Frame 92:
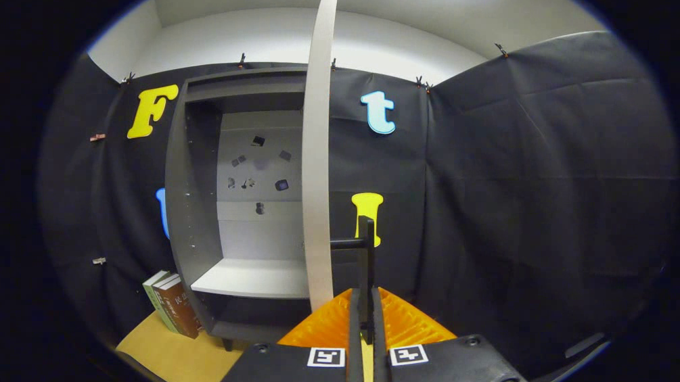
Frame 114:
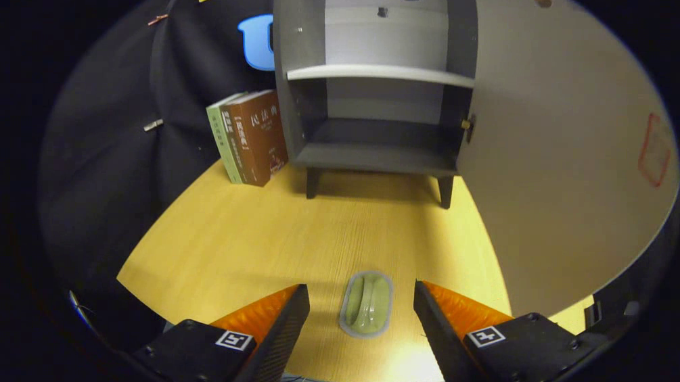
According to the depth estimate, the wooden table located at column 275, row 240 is 404 mm from the camera.
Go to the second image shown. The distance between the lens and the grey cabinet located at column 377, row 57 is 476 mm.
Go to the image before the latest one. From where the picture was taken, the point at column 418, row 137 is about 385 mm away.
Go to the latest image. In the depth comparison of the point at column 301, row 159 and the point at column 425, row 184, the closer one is the point at column 301, row 159.
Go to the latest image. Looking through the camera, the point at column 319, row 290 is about 311 mm away.
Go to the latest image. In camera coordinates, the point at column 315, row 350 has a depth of 226 mm.
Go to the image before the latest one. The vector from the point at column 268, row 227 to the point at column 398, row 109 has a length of 321 mm.
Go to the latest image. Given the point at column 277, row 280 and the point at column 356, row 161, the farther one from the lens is the point at column 356, row 161.
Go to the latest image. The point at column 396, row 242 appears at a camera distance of 382 mm.
